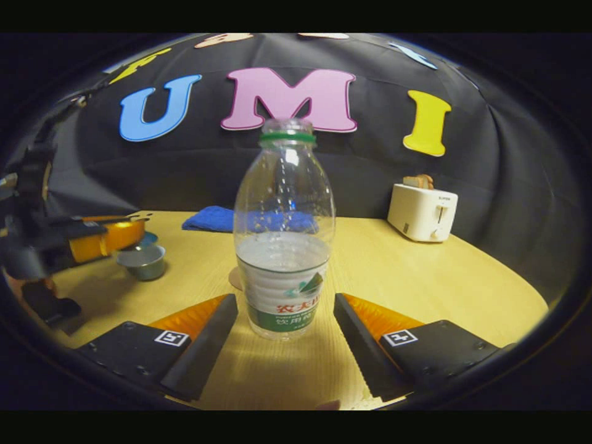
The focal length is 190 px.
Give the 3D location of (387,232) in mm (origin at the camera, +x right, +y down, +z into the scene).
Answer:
(281, 32, 521)

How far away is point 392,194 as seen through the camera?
584 millimetres

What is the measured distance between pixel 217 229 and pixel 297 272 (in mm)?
395

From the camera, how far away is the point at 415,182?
1.580 ft

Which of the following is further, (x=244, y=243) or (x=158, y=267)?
(x=158, y=267)

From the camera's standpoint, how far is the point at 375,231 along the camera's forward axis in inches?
20.59

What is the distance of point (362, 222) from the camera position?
0.603m

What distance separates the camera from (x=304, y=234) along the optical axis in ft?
0.376

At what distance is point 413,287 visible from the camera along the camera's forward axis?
0.849 ft

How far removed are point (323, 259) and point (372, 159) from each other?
52.9 cm

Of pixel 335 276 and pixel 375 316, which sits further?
pixel 335 276

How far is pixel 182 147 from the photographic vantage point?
1.657 ft

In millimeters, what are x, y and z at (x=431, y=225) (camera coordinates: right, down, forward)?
(403, 0, 436)

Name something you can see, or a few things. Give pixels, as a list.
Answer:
- open teacup [143, 262]
- lid [148, 238]
- clear water bottle [285, 246]

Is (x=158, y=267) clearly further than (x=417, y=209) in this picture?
No

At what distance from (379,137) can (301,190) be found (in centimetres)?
53.3

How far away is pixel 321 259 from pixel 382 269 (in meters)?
0.254

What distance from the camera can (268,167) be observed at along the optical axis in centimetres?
11.1
